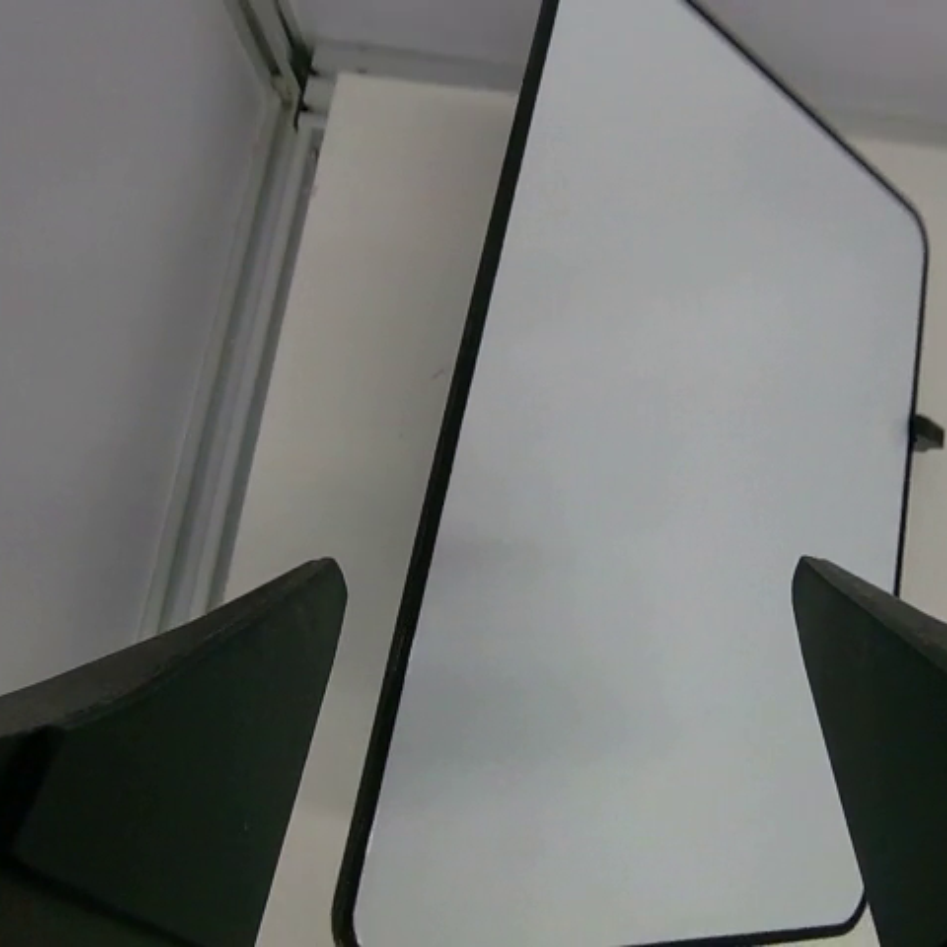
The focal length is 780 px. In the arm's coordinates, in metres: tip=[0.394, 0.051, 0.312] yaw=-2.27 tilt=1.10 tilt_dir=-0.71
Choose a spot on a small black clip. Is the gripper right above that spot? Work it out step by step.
Small black clip: at (928, 433)
Going straight down, the gripper lands at: (564, 613)
Gap right in the picture ~ 0.216 m
Gap up in the picture ~ 0.113 m
Picture right, in the arm's axes = (cos(yaw), sin(yaw)) = (cos(-2.27), sin(-2.27)) = (-0.644, -0.765)
Picture up, in the arm's axes = (-sin(yaw), cos(yaw)) = (0.765, -0.644)
Move = gap right * picture right + gap up * picture up = 0.216 * (-0.644, -0.765) + 0.113 * (0.765, -0.644) = (-0.053, -0.238) m
Goal = tip + move = (0.394, 0.051) + (-0.053, -0.238) = (0.341, -0.187) m
Distance to move = sqrt((-0.053)**2 + (-0.238)**2) = 0.244 m
Lined up (within 0.02 m)? 0.244 >= 0.02, so no
